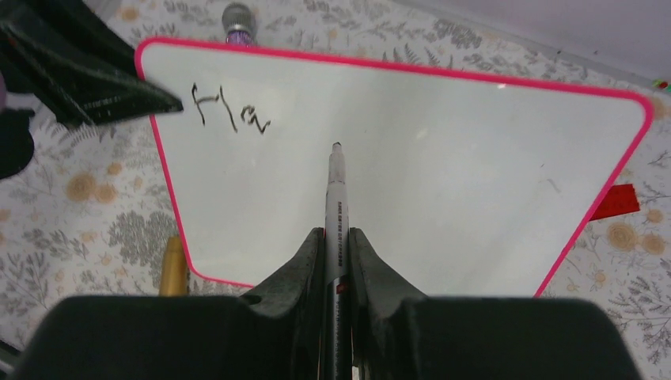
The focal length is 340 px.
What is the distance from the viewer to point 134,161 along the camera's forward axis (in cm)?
51.4

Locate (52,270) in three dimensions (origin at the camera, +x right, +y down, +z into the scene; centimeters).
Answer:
(-40.7, 10.9, 48.1)

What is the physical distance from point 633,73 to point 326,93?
529 mm

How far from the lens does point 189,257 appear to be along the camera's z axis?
429mm

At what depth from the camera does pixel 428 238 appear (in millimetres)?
349

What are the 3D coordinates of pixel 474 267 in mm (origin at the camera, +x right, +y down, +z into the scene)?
(143, 78, 361)

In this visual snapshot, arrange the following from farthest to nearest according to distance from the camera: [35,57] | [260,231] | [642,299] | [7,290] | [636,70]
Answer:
1. [636,70]
2. [7,290]
3. [642,299]
4. [260,231]
5. [35,57]

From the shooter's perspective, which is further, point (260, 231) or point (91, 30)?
point (260, 231)

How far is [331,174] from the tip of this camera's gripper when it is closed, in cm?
2.9

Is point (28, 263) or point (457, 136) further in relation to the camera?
point (28, 263)

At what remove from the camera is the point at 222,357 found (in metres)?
0.033

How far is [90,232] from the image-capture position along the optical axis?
19.35 inches

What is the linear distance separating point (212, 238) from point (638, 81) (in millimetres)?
653

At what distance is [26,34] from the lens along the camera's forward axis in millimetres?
241

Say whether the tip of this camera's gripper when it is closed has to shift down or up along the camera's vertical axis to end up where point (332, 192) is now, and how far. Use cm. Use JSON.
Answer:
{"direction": "up", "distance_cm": 1.9}

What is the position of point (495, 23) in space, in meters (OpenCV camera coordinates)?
(0.251, -0.273, 0.543)

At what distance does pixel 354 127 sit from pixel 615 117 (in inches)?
7.79

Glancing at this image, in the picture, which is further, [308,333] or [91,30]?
[91,30]

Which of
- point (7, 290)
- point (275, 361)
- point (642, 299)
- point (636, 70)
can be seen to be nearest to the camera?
point (275, 361)

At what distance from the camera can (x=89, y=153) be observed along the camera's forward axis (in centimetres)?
51.9

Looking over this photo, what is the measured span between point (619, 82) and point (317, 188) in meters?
0.504

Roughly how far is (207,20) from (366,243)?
1.911 ft

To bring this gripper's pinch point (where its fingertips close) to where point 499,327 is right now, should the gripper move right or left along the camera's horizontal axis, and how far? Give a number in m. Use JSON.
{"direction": "right", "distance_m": 0.016}

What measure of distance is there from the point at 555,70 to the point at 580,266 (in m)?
0.294

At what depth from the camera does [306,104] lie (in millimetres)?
290

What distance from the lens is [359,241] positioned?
0.124 m

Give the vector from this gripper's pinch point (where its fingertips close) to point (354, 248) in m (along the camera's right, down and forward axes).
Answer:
(0.006, 0.000, -0.033)
